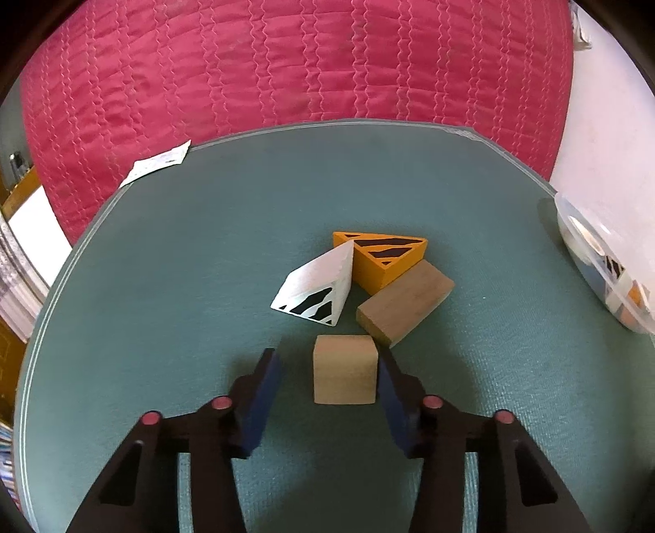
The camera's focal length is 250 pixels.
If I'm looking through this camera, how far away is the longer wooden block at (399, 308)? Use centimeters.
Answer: 13.3
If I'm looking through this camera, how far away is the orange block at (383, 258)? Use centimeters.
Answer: 13.4
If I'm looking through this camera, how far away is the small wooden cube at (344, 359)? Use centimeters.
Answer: 11.1
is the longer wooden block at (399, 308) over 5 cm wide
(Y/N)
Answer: N
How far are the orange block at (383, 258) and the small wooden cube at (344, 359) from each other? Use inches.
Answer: 2.3
